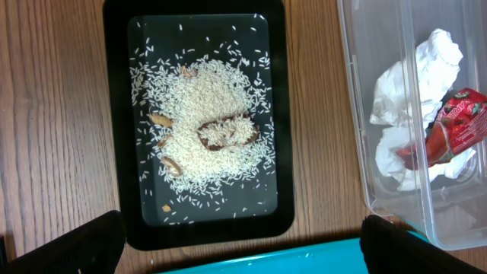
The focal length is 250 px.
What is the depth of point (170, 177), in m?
0.296
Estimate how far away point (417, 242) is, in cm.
7.0
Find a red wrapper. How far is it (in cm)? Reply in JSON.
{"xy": [459, 132], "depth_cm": 30.2}
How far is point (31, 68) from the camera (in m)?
0.274
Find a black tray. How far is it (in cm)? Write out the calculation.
Pixel: (266, 220)
Endpoints: (113, 125), (288, 115)
Apparent size = √((288 − 113)² + (125 − 115)²) = 175 px
Physical size ≈ 20.8 cm
Depth = focal length × physical size / apparent size = 250 × 20.8 / 175 = 29.7 cm
